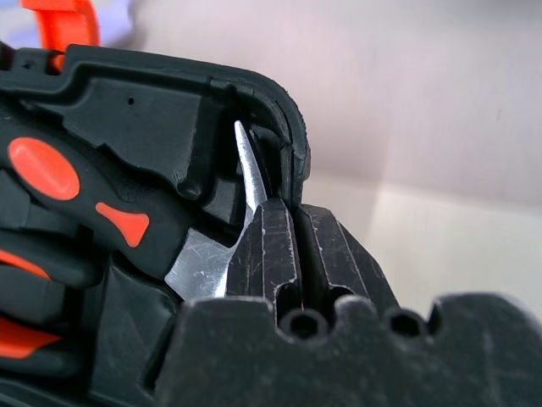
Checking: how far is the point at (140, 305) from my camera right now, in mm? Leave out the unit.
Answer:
139
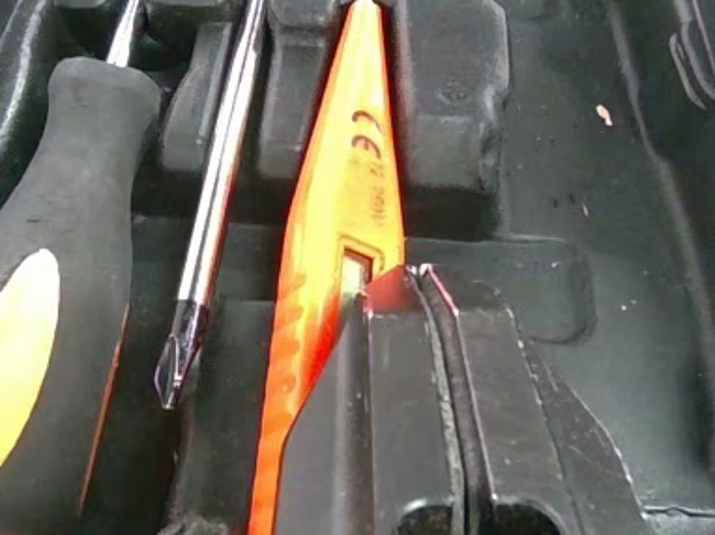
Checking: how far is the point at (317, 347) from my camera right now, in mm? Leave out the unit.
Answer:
88
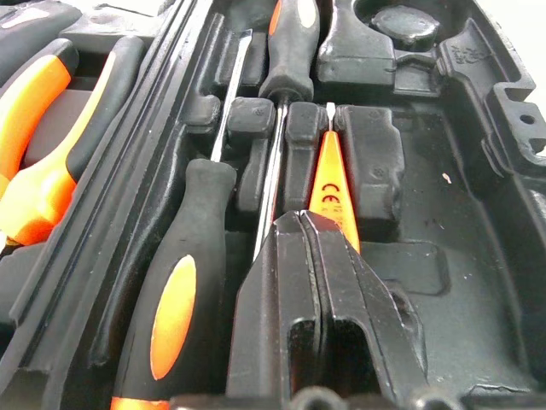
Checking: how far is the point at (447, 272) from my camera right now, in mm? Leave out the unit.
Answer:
110
